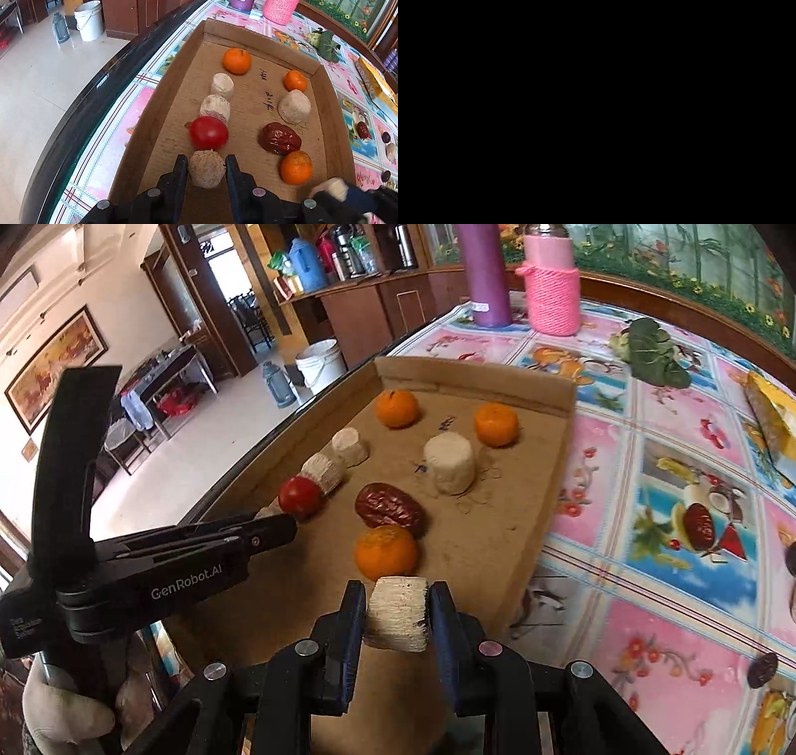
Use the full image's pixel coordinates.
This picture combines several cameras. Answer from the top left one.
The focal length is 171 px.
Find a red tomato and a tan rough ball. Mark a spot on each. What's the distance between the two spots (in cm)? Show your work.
Red tomato: at (209, 132), depth ≈ 13.0 cm
Tan rough ball: at (207, 172), depth ≈ 11.2 cm
Difference across the image ≈ 2.6 cm
Depth difference = 13.0 − 11.2 = 1.8 cm
Straight-line distance = √(difference across the image² + depth difference²) = √(2.6² + 1.8²) = 3.2 cm
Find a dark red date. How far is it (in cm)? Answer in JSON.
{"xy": [279, 140], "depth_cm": 14.3}
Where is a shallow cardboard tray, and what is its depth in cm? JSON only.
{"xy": [163, 106], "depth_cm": 15.1}
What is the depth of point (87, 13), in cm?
107.2
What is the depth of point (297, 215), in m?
0.063
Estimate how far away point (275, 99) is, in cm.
19.9
